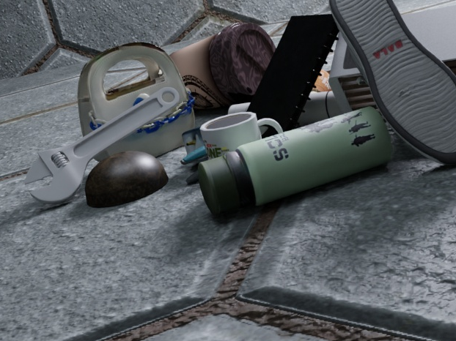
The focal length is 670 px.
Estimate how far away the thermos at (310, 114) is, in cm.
112.6
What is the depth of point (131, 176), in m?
0.96
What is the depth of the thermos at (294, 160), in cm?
81.8
